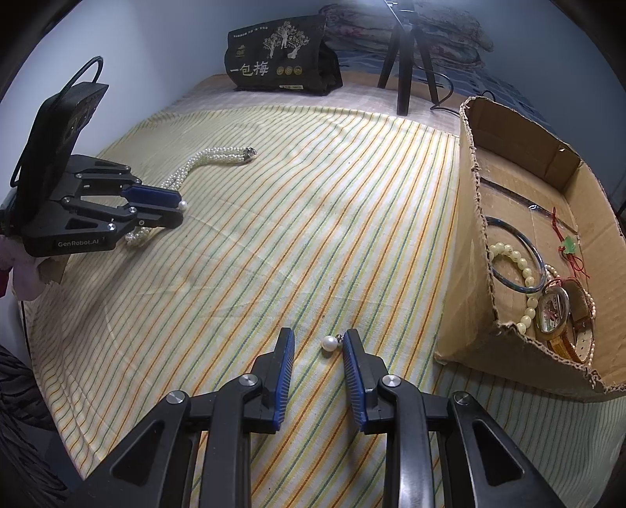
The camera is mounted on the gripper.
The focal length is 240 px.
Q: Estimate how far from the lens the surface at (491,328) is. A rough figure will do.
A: Roughly 6 centimetres.
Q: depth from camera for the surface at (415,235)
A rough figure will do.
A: Roughly 15 centimetres from the viewpoint.
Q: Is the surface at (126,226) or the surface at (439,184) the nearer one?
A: The surface at (126,226) is closer.
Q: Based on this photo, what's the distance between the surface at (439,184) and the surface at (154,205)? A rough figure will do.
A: Close to 24 centimetres.
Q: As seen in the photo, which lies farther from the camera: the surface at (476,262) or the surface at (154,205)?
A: That's the surface at (154,205).
